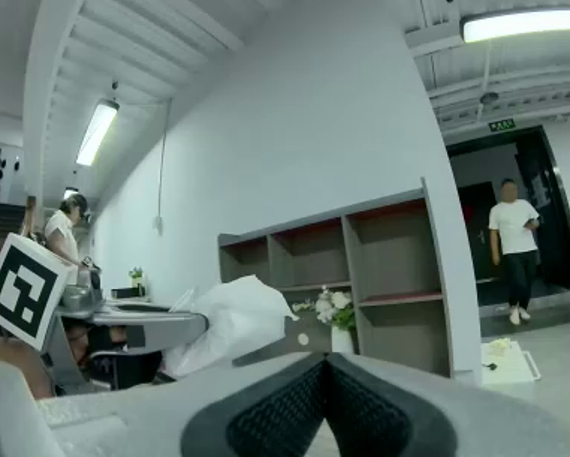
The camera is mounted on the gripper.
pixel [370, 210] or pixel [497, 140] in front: Pixel [370, 210]
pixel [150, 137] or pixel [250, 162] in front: Pixel [250, 162]
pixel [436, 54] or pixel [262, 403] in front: Pixel [262, 403]
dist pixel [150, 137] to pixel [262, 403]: 2.87m
